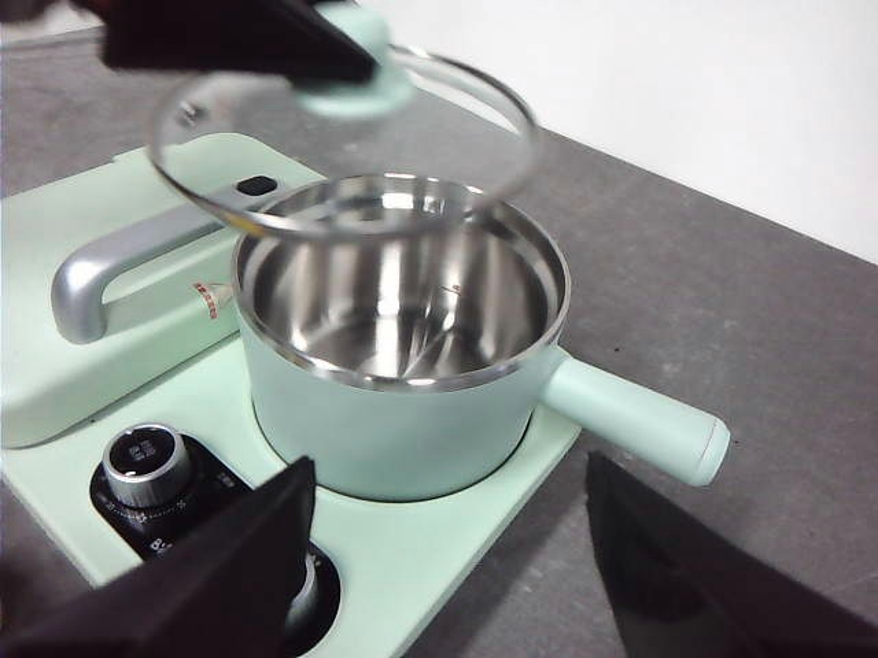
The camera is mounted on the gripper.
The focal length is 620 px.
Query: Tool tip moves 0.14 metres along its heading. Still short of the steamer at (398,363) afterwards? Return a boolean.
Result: True
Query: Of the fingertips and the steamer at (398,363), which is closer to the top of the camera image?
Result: The steamer at (398,363)
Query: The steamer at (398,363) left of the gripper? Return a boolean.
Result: True
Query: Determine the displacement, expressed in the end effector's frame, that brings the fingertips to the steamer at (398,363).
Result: Left by 0.029 metres, down by 0.072 metres and forward by 0.210 metres
